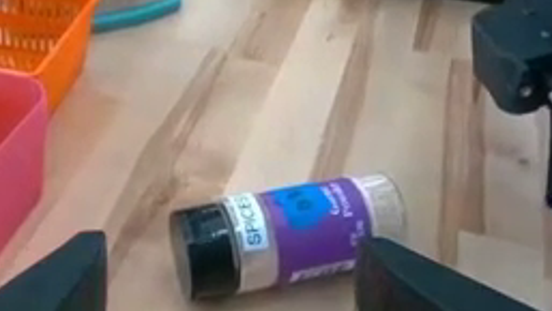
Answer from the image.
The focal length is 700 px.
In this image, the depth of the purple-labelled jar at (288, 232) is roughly 13.1 in.
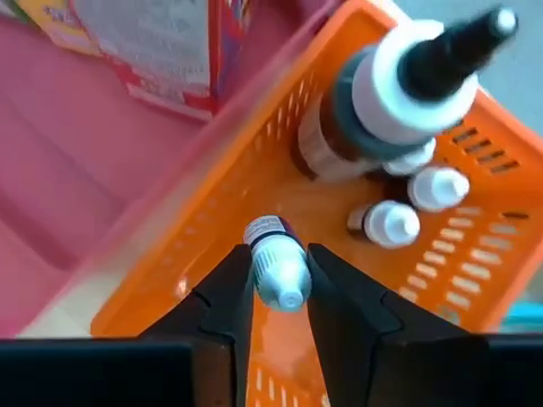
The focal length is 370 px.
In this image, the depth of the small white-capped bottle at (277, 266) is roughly 3.7 in.
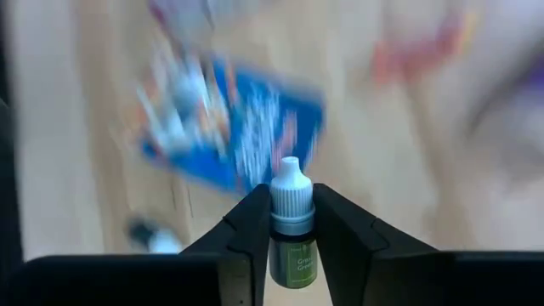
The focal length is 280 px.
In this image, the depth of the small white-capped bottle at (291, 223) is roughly 3.7 in.
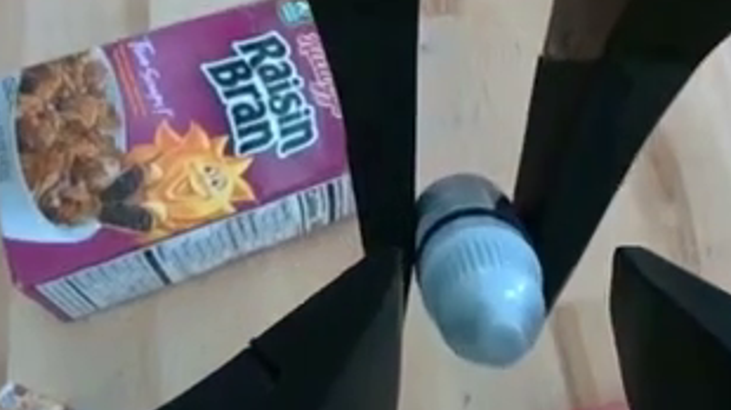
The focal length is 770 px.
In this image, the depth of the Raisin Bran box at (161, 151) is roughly 9.6 in.
